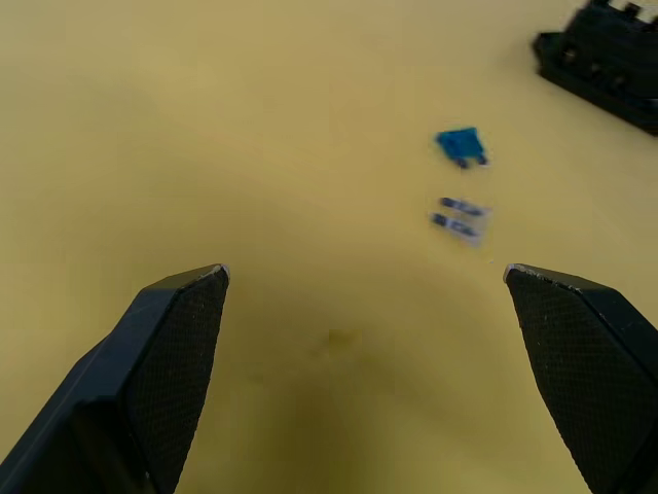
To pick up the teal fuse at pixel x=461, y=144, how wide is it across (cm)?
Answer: 1.7
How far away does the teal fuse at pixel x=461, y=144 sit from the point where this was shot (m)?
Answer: 0.171
